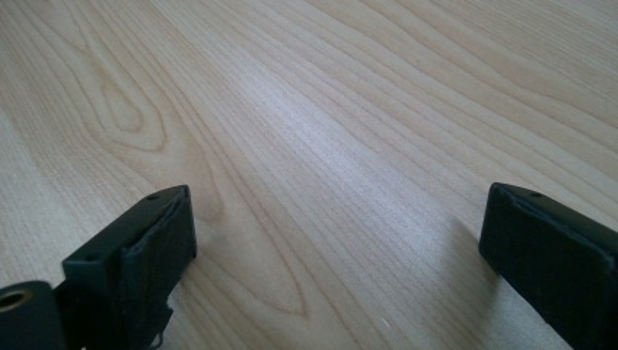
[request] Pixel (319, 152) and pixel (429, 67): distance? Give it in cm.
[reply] approximately 6.3 cm
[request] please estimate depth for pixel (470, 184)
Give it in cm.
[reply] approximately 10.8 cm
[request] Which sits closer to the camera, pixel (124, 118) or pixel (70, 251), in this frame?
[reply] pixel (70, 251)
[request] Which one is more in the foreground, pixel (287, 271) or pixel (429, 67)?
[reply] pixel (287, 271)
